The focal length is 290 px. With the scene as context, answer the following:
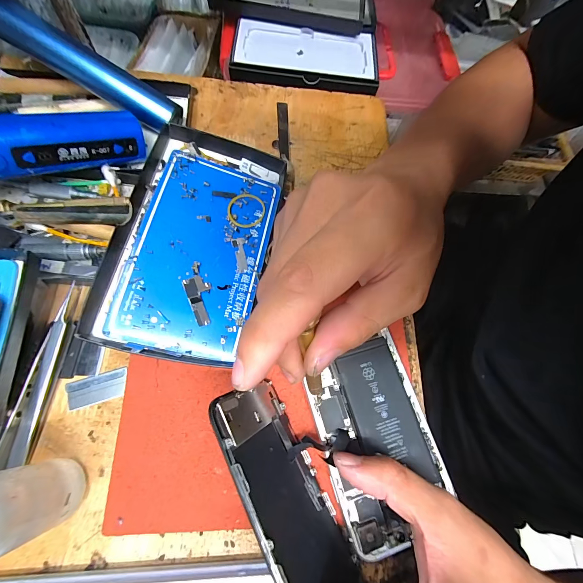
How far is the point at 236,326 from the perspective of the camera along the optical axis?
0.213 m

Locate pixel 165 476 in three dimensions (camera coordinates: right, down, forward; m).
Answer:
(-0.080, 0.117, 0.187)

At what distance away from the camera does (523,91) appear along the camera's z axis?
0.241 metres

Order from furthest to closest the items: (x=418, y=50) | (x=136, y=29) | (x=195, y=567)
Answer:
(x=136, y=29) → (x=418, y=50) → (x=195, y=567)

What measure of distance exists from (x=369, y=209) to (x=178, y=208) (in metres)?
0.161

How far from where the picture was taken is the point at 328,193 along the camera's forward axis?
4.76 inches

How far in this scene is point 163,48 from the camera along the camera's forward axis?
0.436 m

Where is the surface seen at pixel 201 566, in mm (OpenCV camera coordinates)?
(-53, 160, 172)

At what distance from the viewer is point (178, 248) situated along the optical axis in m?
0.211

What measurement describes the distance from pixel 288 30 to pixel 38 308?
1.357 ft

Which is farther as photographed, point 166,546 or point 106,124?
point 106,124

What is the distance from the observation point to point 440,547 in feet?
0.490

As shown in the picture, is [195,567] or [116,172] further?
[116,172]

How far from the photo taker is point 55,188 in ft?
0.774

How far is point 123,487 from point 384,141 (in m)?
0.367

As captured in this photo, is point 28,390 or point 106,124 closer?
point 28,390

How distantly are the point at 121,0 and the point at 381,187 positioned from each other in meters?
0.642

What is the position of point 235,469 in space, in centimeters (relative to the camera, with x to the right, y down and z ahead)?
(-2.6, 8.3, 13.8)

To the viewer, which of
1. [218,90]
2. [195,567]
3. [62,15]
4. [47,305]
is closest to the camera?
[195,567]

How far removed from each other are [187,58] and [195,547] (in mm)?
560

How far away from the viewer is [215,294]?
0.698ft

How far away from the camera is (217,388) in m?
0.208

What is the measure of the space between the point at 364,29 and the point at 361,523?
51.5 centimetres
